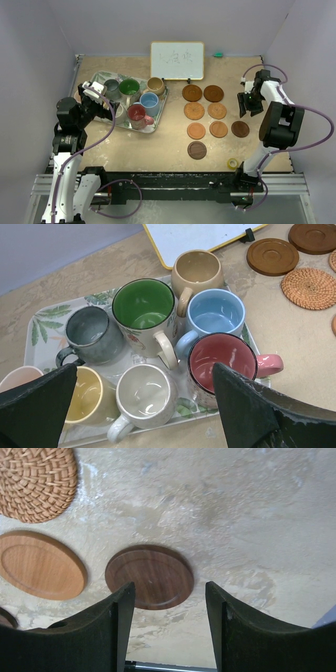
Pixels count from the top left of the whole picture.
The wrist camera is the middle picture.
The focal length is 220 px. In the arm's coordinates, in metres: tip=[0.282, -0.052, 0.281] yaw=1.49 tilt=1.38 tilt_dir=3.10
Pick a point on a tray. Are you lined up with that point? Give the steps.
Tray: at (45, 315)
Where the gripper would land if lowered vertically: (175, 426)
Error right in the image ~ -0.292 m
Error up in the image ~ 0.243 m
Image right, in the arm's axes = (cos(yaw), sin(yaw)) = (cos(1.49), sin(1.49)) = (0.081, 0.997)
Image up, in the arm's axes = (-sin(yaw), cos(yaw)) = (-0.997, 0.081)
Move = error right * image right + error up * image up = -0.292 * (0.081, 0.997) + 0.243 * (-0.997, 0.081) = (-0.266, -0.271) m
Goal = tip + move = (0.282, -0.052) + (-0.266, -0.271) = (0.016, -0.323) m
Distance to move = sqrt((-0.266)**2 + (-0.271)**2) = 0.380 m
Lined up (within 0.02 m)? 0.380 >= 0.02, so no
